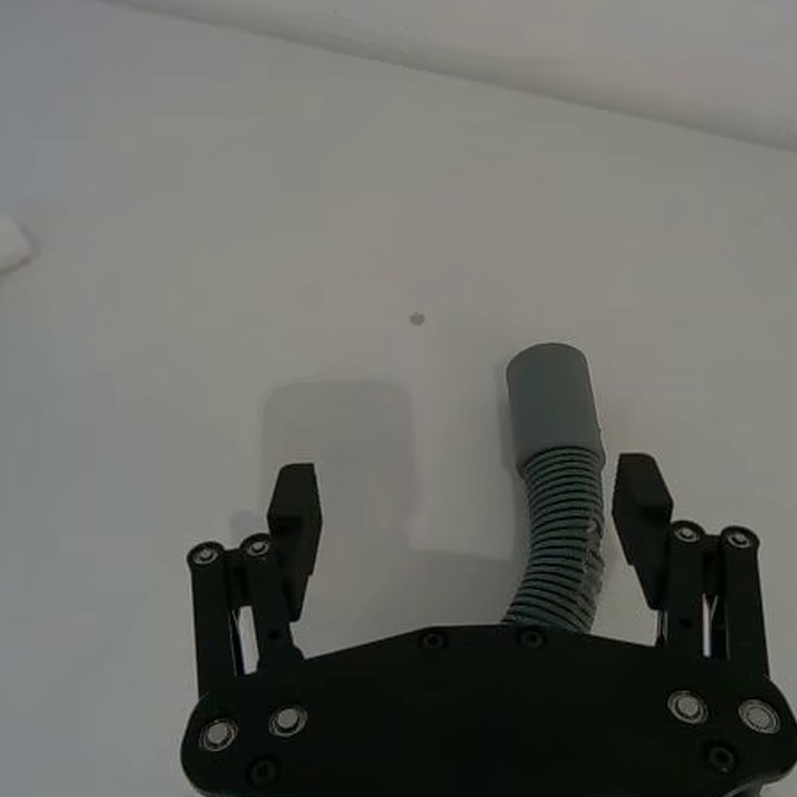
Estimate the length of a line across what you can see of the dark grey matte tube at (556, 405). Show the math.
Actual size ≈ 2.4 cm
Edges: (511, 410), (594, 401)
Apparent size = √((594 - 511)² + (410 - 401)²) = 83 px
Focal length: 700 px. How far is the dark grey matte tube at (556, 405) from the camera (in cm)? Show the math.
Depth = focal length · actual size / apparent size = 700 · 2.4 / 83 = 20.2 cm
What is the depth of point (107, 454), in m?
0.220
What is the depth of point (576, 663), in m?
0.108
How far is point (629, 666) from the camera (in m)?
0.107
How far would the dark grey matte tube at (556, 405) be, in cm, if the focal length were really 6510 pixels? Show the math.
Depth = focal length · actual size / apparent size = 6510 · 2.4 / 83 = 188.2 cm
